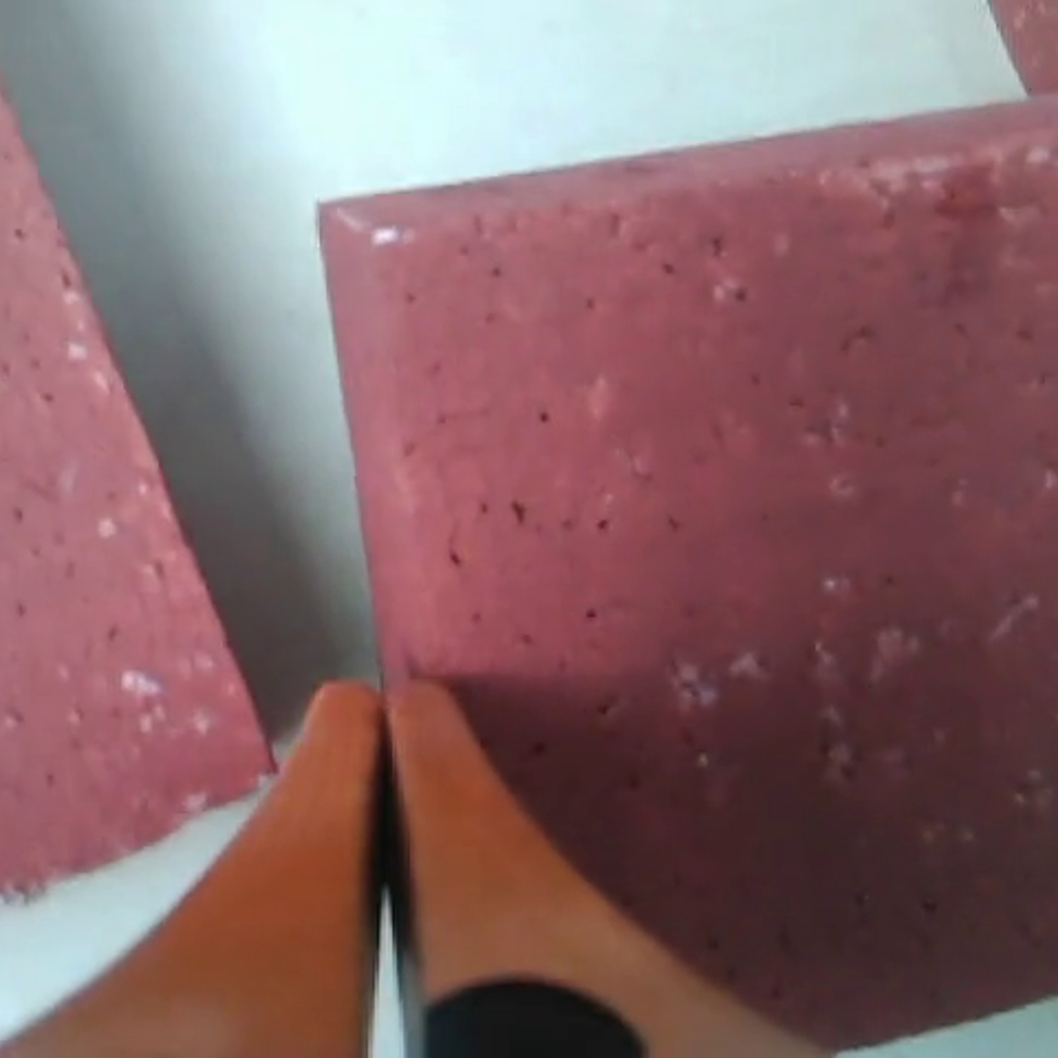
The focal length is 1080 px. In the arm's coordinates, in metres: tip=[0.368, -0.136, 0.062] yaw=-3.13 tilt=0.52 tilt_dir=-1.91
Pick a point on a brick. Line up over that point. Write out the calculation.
Brick: pixel (715, 419)
Going straight down, the gripper lands at: (297, 712)
Error right in the picture ≈ 0.031 m
Error up in the picture ≈ 0.038 m
Picture right, in the arm's axes = (cos(yaw), sin(yaw)) = (cos(-3.13), sin(-3.13)) = (-1.000, -0.012)
Picture up, in the arm's axes = (-sin(yaw), cos(yaw)) = (0.012, -1.000)
Move = error right × picture right + error up × picture up = 0.031 × (-1.000, -0.012) + 0.038 × (0.012, -1.000) = (-0.031, -0.038) m
Goal = tip + move = (0.368, -0.136) + (-0.031, -0.038) = (0.337, -0.174) m
Distance to move = √((-0.031)² + (-0.038)²) = 0.049 m
Already lined up (within 0.02 m)? 0.049 ≥ 0.02, so no
